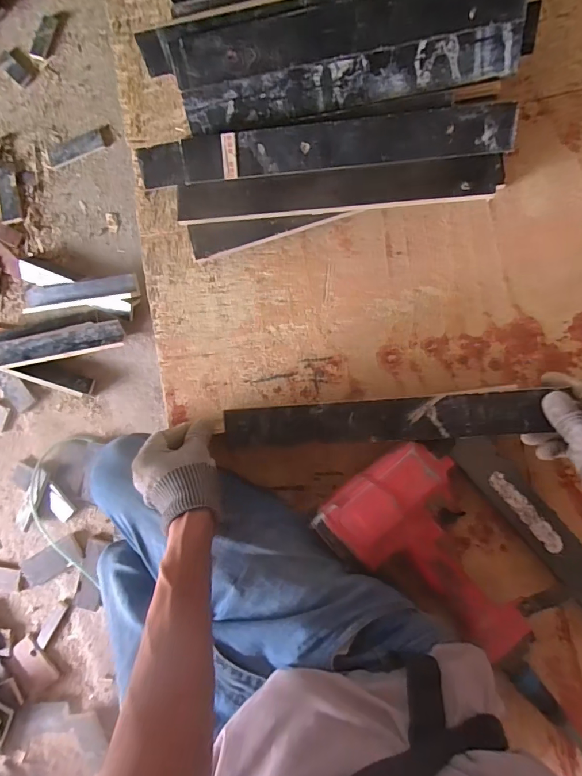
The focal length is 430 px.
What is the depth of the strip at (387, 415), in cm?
48.2
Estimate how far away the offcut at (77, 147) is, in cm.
130.5
